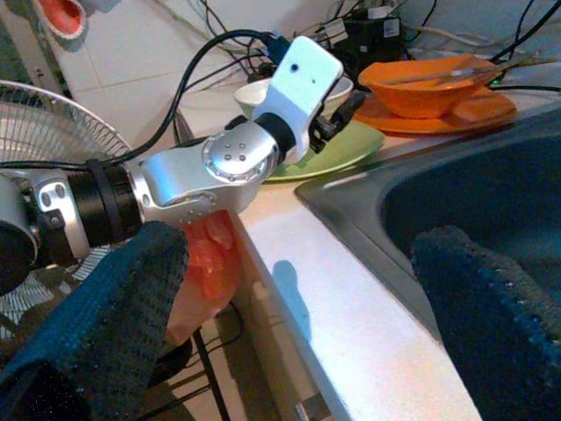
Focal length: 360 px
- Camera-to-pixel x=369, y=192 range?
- about 0.356 m
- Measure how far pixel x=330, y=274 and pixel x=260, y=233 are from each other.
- about 0.084 m
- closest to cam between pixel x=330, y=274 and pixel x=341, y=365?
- pixel x=341, y=365
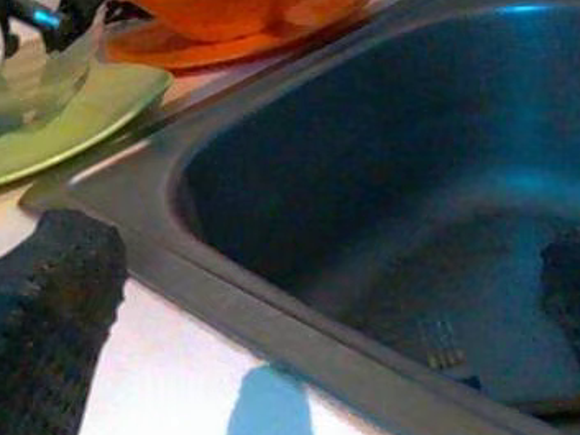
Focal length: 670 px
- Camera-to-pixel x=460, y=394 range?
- about 0.190 m
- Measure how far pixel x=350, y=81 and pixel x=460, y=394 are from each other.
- about 0.329 m
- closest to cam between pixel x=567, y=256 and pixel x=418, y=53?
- pixel x=567, y=256
